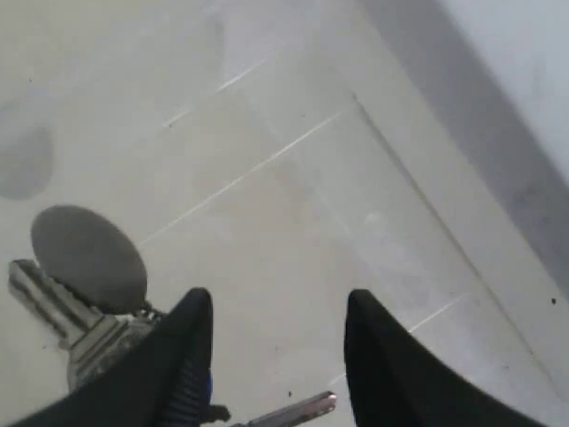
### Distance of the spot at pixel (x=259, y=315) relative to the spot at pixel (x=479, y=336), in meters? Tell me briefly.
Straight line: 0.146 m.

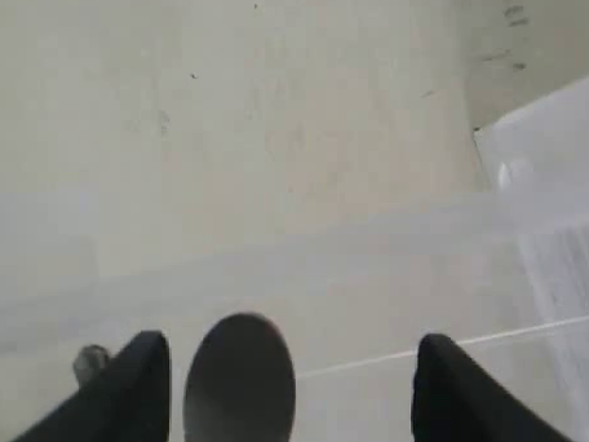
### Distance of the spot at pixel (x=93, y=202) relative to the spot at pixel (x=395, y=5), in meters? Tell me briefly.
Straight line: 0.158 m.

